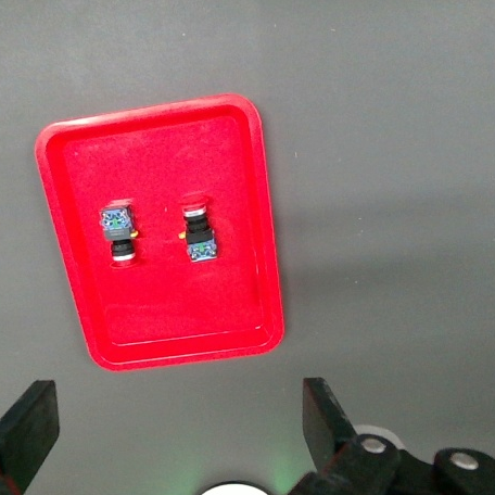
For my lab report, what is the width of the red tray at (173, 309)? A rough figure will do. To fit around the red tray at (173, 309), the fingers should spread 27 cm.
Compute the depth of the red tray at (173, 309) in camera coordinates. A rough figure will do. In this image, the depth of the red tray at (173, 309) is roughly 58 cm.
